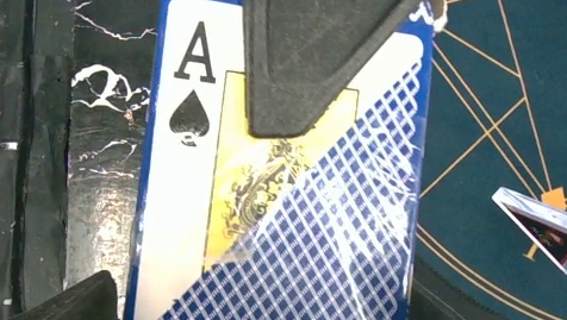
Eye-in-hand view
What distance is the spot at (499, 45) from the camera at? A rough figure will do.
349 mm

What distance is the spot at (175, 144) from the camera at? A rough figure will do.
114 mm

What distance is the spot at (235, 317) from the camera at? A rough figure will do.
110 mm

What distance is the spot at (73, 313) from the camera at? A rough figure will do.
104 mm

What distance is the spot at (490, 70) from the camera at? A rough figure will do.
346 mm

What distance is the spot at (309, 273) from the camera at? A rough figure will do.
113 mm

